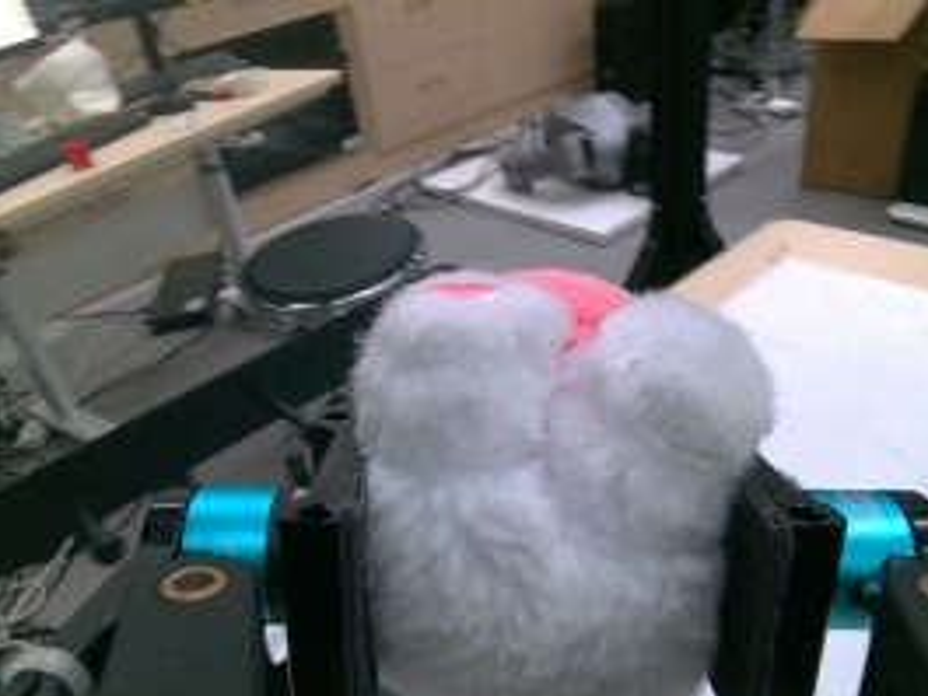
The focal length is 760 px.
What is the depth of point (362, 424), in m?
0.087
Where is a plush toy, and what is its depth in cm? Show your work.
Pixel: (548, 526)
Edge pixels: (370, 490), (718, 551)
Size in pixels = √((718 - 370)² + (551 - 490)²) = 353 px
True size ≈ 3.9 cm
Depth = focal length × true size / size in pixels = 760 × 3.9 / 353 = 8.4 cm
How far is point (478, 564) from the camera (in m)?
0.080
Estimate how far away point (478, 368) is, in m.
0.081
